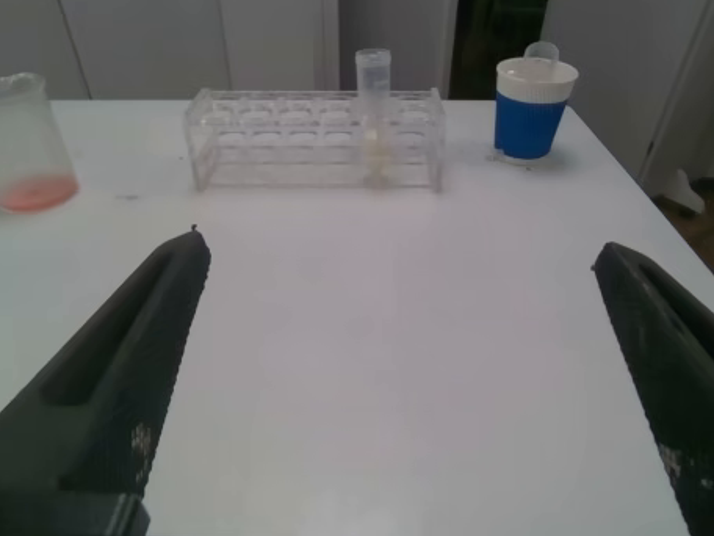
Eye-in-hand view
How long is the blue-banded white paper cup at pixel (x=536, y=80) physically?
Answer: 0.114 m
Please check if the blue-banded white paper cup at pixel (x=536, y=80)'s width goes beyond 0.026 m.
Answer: yes
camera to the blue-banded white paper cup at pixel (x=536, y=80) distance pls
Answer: 0.494 m
